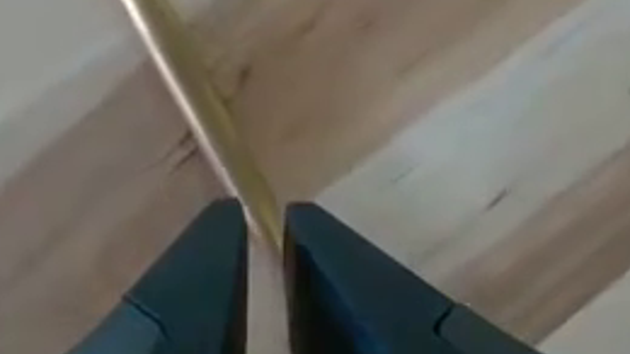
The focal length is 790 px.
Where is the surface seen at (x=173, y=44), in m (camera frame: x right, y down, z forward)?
(-0.027, -0.025, 0.148)

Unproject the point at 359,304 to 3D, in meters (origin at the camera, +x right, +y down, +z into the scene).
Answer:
(0.004, 0.012, 0.078)

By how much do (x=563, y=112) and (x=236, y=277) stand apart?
0.329ft

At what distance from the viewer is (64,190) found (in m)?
0.140

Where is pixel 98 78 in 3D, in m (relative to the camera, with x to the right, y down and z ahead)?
(-0.041, -0.018, 0.144)

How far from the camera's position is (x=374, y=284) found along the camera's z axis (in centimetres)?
8.2

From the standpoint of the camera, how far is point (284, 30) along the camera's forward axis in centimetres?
15.3

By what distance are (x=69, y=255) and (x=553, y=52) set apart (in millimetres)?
103

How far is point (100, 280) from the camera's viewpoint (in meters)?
0.139

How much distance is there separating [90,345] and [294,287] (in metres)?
0.036

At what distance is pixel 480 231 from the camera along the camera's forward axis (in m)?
0.154

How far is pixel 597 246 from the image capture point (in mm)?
159

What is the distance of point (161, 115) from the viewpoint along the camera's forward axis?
0.145 meters

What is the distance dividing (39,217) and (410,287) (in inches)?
3.19

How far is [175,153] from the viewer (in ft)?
0.475

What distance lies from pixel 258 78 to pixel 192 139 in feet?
0.057

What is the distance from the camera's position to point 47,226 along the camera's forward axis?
13.8cm
